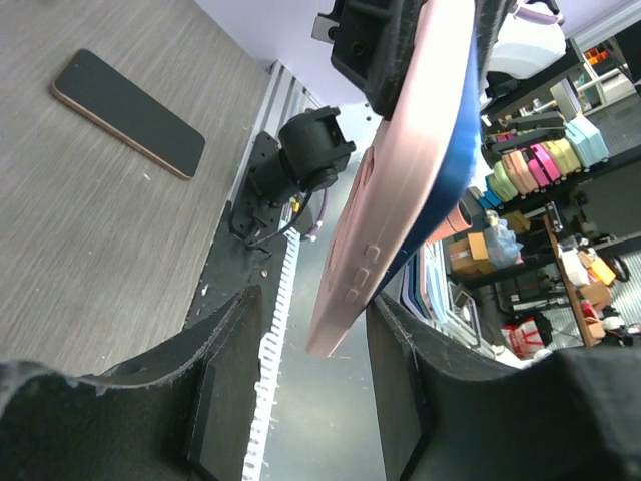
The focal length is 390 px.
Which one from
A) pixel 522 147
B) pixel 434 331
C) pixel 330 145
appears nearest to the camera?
pixel 434 331

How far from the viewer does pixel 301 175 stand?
47.2cm

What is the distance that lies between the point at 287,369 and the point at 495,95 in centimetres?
41.3

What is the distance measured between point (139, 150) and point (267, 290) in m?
0.217

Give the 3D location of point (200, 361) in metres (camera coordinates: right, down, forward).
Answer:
(-0.023, 0.023, 0.076)

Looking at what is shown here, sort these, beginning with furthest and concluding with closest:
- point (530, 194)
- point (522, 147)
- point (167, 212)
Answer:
point (530, 194) → point (522, 147) → point (167, 212)

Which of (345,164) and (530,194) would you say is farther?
(530,194)

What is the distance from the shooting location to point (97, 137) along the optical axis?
15.61 inches

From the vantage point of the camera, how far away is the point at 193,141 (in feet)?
1.593

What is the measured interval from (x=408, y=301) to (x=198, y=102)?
0.471 m

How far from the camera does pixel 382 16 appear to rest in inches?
6.04

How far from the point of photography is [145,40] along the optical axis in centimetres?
49.7

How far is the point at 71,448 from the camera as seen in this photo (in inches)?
1.57

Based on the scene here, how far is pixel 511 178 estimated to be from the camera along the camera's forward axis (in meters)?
4.155

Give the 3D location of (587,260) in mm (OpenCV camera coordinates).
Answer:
(1767, 116, 2584)

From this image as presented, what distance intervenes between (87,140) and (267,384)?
0.316m

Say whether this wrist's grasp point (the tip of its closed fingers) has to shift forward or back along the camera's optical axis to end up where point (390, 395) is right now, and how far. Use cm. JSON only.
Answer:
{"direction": "back", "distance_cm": 5.0}

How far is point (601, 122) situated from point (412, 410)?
5.117 m

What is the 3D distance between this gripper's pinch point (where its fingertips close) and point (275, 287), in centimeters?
36.2

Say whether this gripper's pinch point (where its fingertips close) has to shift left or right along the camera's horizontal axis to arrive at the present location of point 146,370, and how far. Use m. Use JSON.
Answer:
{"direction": "left", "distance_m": 0.027}

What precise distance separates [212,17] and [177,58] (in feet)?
0.518

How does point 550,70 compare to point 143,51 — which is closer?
point 550,70

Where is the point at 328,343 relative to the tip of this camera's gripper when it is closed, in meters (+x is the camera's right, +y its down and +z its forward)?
(0.006, 0.022, 0.008)

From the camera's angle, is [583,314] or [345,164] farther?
[583,314]

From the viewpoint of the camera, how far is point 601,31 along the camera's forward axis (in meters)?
0.620

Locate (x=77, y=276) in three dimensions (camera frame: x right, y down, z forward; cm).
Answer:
(-20.9, 2.9, 33.3)

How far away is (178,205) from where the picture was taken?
0.441 meters
